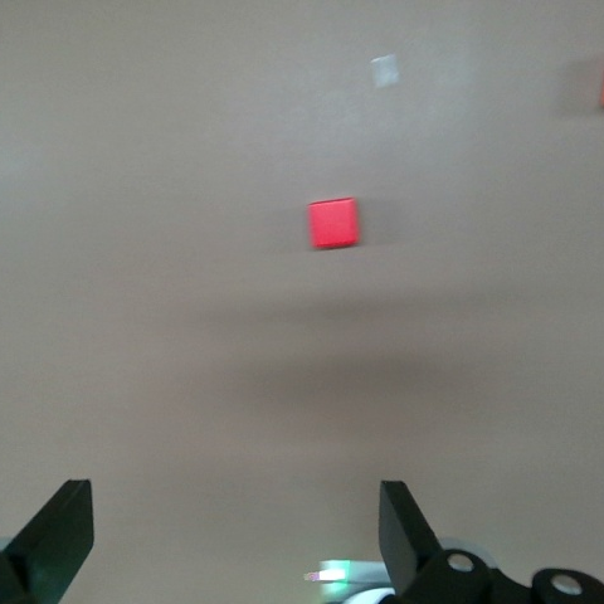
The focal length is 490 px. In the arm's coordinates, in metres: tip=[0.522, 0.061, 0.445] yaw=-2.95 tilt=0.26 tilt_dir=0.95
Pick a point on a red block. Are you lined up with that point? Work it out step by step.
Red block: pixel (332, 219)
Where the gripper would land: (330, 260)
Error right in the picture ≈ 0.006 m
Error up in the picture ≈ 0.054 m
Picture right, in the arm's axes = (cos(yaw), sin(yaw)) = (cos(-2.95), sin(-2.95)) = (-0.982, -0.190)
Picture up, in the arm's axes = (-sin(yaw), cos(yaw)) = (0.190, -0.982)
Move = error right × picture right + error up × picture up = 0.006 × (-0.982, -0.190) + 0.054 × (0.190, -0.982) = (0.004, -0.054) m
Goal = tip + move = (0.522, 0.061) + (0.004, -0.054) = (0.526, 0.007) m
Distance to move = √(0.004² + (-0.054)²) = 0.054 m
Lined up (within 0.02 m)? 0.054 ≥ 0.02, so no
